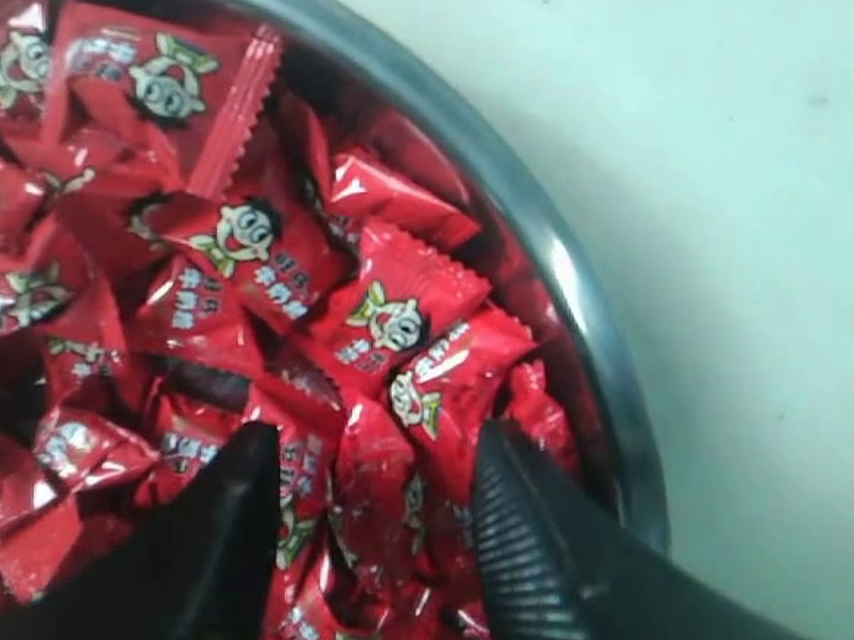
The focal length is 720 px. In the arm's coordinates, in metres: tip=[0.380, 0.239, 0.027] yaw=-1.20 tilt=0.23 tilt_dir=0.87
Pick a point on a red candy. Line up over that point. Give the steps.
Red candy: pixel (408, 295)
Spot straight below the gripper: (392, 414)
Gap right in the picture ≈ 0.003 m
Gap up in the picture ≈ 0.025 m
Picture right, in the arm's axes = (cos(yaw), sin(yaw)) = (cos(-1.20), sin(-1.20)) = (0.362, -0.932)
Picture up, in the arm's axes = (-sin(yaw), cos(yaw)) = (0.932, 0.362)
Move = gap right × picture right + gap up × picture up = 0.003 × (0.362, -0.932) + 0.025 × (0.932, 0.362) = (0.024, 0.006) m
New position = tip + move = (0.380, 0.239) + (0.024, 0.006) = (0.404, 0.245) m
Length of the move = √(0.024² + 0.006²) = 0.025 m
Lined up before moving (within 0.02 m)? 0.025 ≥ 0.02, so no
